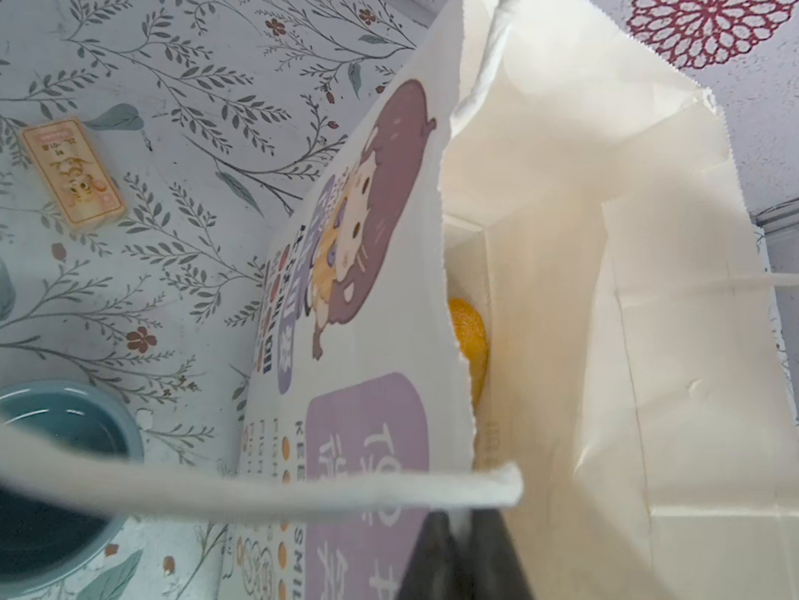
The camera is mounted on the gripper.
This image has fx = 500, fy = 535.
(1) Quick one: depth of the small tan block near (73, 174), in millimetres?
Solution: The depth is 287 mm.
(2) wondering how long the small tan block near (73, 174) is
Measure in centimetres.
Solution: Best guess, 6.0 cm.
